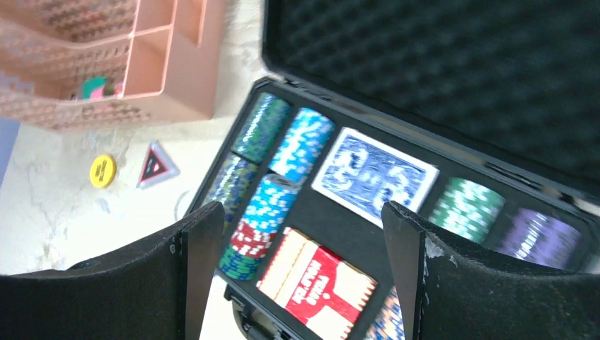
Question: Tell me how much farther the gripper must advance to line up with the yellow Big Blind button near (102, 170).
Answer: 21.8 centimetres

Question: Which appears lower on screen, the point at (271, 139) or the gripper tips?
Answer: the gripper tips

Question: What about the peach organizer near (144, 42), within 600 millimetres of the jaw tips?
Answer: yes

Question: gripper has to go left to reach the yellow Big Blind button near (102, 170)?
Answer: yes

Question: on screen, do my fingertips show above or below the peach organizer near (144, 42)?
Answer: below

